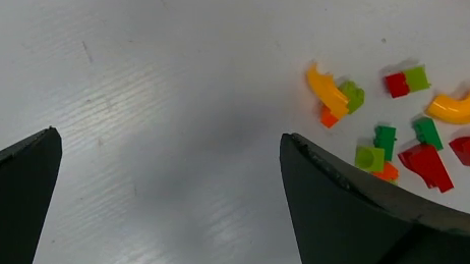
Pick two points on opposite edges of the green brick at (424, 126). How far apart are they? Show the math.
True size ≈ 2.0 cm
Edge pixels: (421, 117), (431, 144)
Apparent size = sqrt((431 - 421)^2 + (144 - 117)^2) = 29 px
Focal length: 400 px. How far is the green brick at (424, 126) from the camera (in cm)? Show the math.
Distance from the camera = focal length * true size / apparent size = 400 * 2.0 / 29 = 27.6 cm
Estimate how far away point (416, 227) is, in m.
0.065
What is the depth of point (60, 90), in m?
0.279
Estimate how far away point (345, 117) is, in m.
0.282
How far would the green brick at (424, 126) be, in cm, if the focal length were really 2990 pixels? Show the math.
Distance from the camera = focal length * true size / apparent size = 2990 * 2.0 / 29 = 206.2 cm
